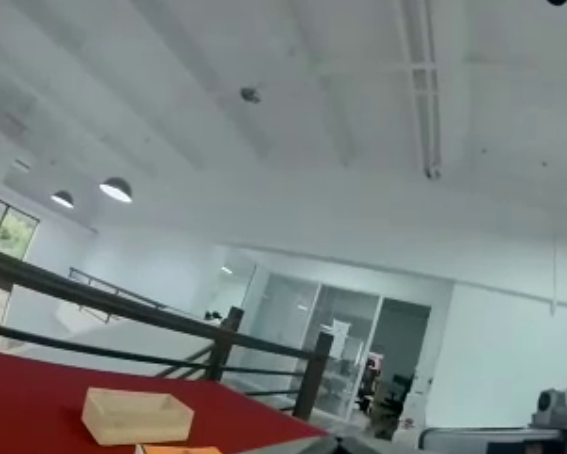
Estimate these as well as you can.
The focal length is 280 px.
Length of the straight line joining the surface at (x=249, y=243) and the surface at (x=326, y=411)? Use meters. Estimated: 3.281 m.
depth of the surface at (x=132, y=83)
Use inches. The camera is 158.4 in from the surface at (x=132, y=83).
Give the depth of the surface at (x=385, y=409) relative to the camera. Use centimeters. The camera is 475.2 cm from the surface at (x=385, y=409).
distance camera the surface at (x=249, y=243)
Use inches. Maybe 163.7 in.
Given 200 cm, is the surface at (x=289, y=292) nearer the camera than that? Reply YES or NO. NO
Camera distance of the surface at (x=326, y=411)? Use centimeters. I'd estimate 434.3 cm.
